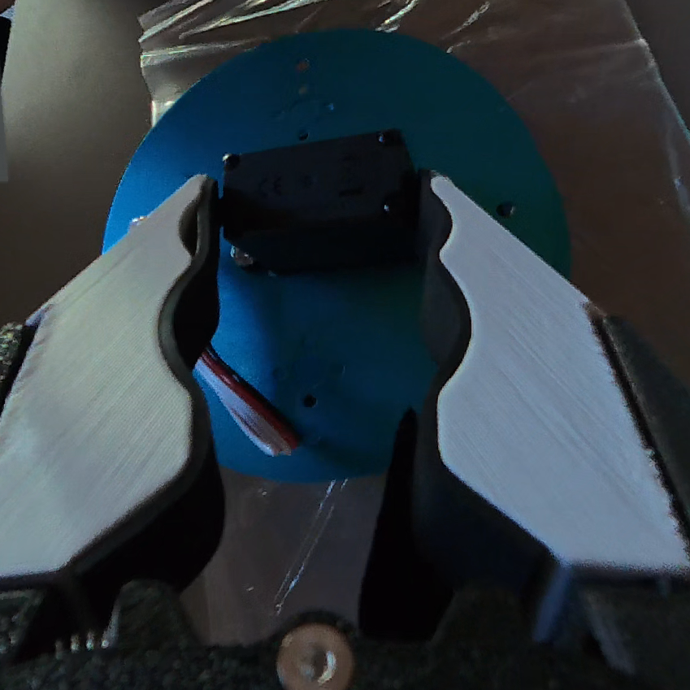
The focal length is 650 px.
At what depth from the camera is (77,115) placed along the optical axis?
26.3 centimetres

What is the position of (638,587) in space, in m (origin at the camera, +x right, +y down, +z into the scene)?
(0.027, 0.021, 0.066)

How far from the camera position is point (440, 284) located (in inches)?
4.03

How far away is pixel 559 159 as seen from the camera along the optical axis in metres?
0.20

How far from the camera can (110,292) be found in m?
0.10

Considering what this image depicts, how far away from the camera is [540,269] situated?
4.04 inches

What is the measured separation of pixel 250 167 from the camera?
14.0 cm

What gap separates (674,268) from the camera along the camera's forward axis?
18.6cm

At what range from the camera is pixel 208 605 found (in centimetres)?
21.0

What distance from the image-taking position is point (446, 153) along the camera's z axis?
0.518 feet

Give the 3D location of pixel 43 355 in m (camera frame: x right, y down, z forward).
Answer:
(-0.040, 0.000, 0.086)
